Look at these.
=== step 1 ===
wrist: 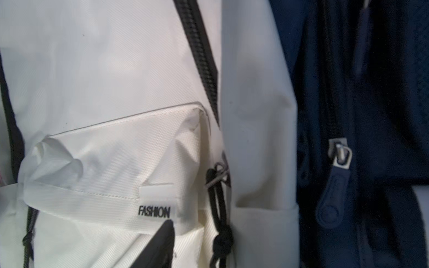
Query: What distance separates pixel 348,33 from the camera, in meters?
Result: 0.079 m
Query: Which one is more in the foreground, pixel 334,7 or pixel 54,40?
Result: Pixel 334,7
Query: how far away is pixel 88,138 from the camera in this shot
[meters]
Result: 0.153 m
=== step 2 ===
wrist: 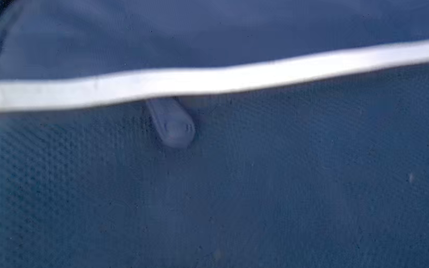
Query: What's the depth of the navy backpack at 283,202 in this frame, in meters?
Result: 0.121 m
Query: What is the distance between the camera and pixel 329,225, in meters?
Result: 0.120 m
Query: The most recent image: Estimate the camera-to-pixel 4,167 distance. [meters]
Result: 0.116 m
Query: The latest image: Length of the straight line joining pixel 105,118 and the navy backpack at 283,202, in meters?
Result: 0.068 m
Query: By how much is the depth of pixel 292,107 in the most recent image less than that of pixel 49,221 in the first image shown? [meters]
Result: 0.048 m
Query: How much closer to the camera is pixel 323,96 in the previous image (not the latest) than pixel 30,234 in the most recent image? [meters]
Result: 0.021 m
